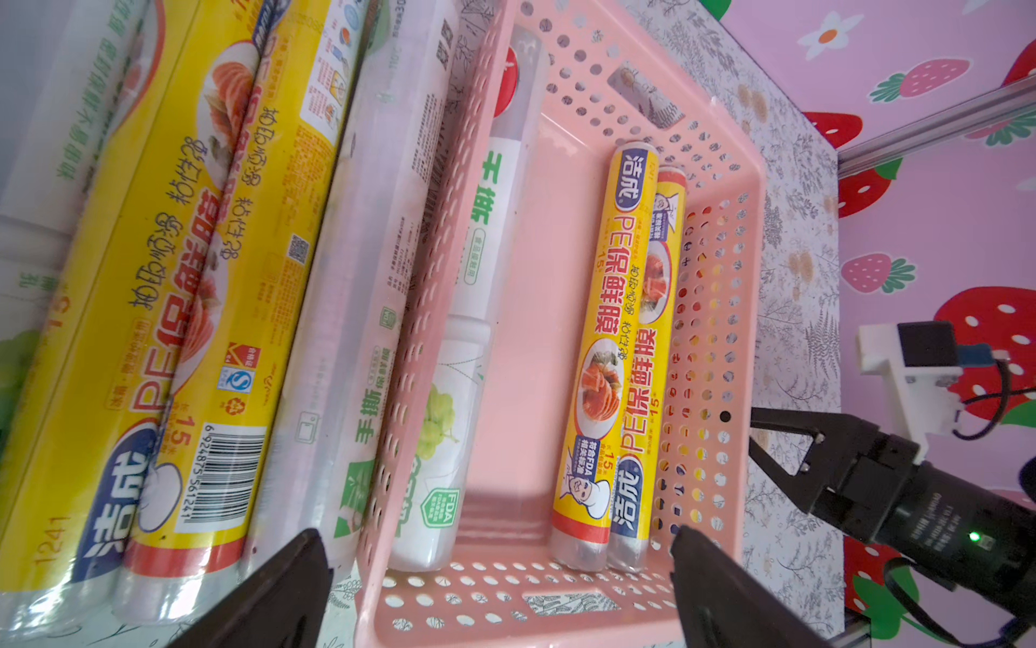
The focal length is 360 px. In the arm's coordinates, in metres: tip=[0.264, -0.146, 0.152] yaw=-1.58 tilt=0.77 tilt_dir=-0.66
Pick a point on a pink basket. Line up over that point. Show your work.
Pink basket: at (494, 601)
Going straight down, the gripper lands at: (407, 468)
Error right in the image ≈ 0.045 m
Error up in the image ≈ -0.065 m
Image right, in the arm's axes = (cos(yaw), sin(yaw)) = (cos(-1.58), sin(-1.58)) = (-0.009, -1.000)
Image up, in the arm's axes = (-sin(yaw), cos(yaw)) = (1.000, -0.009)
Move = error right · image right + error up · image up = 0.045 · (-0.009, -1.000) + (-0.065) · (1.000, -0.009) = (-0.065, -0.044) m
New position = tip + move = (0.264, -0.146) + (-0.065, -0.044) = (0.199, -0.190) m
Length of the move = √((-0.065)² + (-0.044)²) = 0.078 m
Lined up to begin with (within 0.02 m)? 0.078 ≥ 0.02, so no
